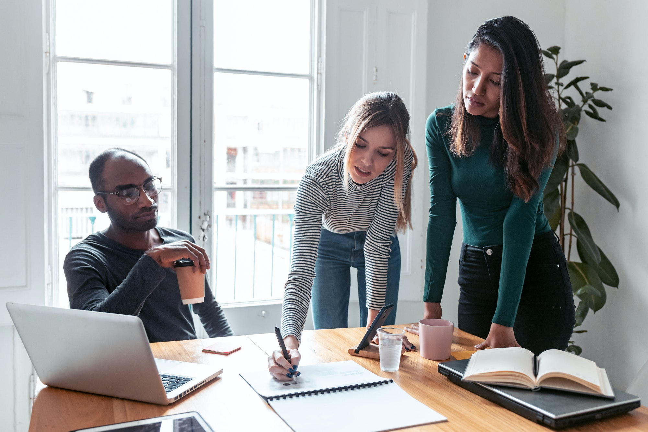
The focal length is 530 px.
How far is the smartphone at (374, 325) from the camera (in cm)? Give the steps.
Edge pixels: (391, 303), (357, 353)
Actual size parallel to the image plane ≈ 14.2 cm
Size in the image = √((391 - 357)² + (353 - 303)²) = 60 px
Distance = focal length · actual size / size in the image = 530 · 14.2 / 60 = 125.4 cm
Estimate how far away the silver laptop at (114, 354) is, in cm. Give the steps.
Edge pixels: (21, 339), (221, 373)
Actual size parallel to the image plane ≈ 37.4 cm
Size in the image = √((221 - 21)² + (373 - 339)²) = 203 px
Distance = focal length · actual size / size in the image = 530 · 37.4 / 203 = 97.6 cm
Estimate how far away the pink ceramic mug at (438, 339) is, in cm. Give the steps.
Edge pixels: (435, 318), (435, 360)
Actual size parallel to the image plane ≈ 9.9 cm
Size in the image = 360 - 318 = 42 px
Distance = focal length · actual size / size in the image = 530 · 9.9 / 42 = 124.9 cm
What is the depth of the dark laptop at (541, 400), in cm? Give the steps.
Edge pixels: (438, 366), (639, 407)
Actual size parallel to the image plane ≈ 36.5 cm
Size in the image = √((639 - 438)² + (407 - 366)²) = 205 px
Distance = focal length · actual size / size in the image = 530 · 36.5 / 205 = 94.4 cm
